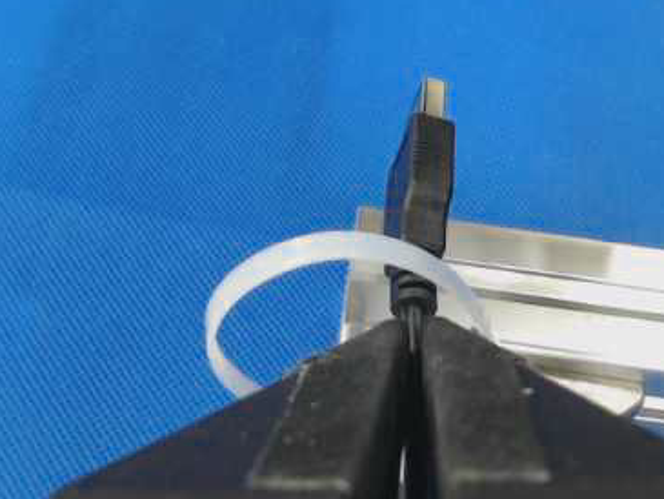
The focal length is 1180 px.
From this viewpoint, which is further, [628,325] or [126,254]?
[126,254]

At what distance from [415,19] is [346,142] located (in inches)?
1.97

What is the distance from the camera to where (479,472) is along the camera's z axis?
0.308ft

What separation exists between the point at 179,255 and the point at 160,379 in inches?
1.25

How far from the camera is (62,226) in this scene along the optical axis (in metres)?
0.261

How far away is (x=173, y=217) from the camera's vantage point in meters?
0.266

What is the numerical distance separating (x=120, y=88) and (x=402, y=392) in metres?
0.170

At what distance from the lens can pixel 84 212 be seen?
0.264 m

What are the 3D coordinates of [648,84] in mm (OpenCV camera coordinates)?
(82, -43, 305)

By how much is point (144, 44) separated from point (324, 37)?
0.045 meters

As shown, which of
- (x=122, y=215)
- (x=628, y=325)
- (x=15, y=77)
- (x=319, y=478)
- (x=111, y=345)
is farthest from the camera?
(x=15, y=77)

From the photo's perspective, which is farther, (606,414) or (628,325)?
(628,325)

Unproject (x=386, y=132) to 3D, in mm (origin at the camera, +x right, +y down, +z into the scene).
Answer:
(13, -28, 287)

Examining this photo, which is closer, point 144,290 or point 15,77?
point 144,290

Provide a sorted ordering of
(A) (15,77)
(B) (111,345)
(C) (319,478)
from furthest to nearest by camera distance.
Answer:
(A) (15,77) > (B) (111,345) > (C) (319,478)

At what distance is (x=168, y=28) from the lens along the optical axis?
11.97 inches

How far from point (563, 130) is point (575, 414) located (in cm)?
18.9

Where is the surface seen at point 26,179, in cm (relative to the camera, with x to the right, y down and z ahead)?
(-6.8, -1.5, 26.9)

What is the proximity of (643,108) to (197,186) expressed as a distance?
0.378 feet

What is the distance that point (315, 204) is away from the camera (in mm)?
271

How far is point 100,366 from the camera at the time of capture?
24.0cm

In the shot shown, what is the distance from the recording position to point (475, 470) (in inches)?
3.73

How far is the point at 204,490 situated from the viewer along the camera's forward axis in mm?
96
